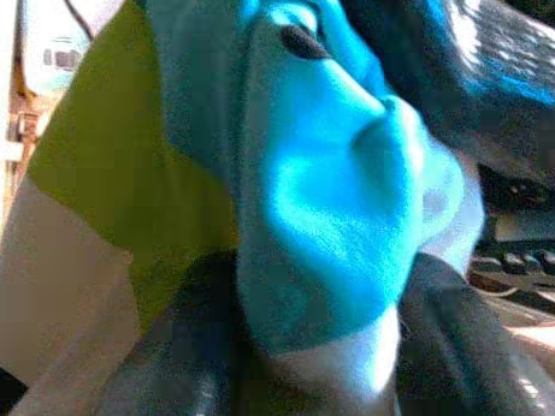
Operator: The surface at x=66, y=250 to the surface at x=464, y=373, how far? In millimeters, please. Return JSON.
Robot: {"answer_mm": 82}
Operator: Let me check the distance from the surface at x=448, y=358 to the surface at x=133, y=131. In millimeters, please. Return JSON.
Robot: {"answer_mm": 70}
Operator: Tell me the distance from the viewpoint to the surface at x=464, y=373. In millimeters, please. Return JSON.
Robot: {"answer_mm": 61}
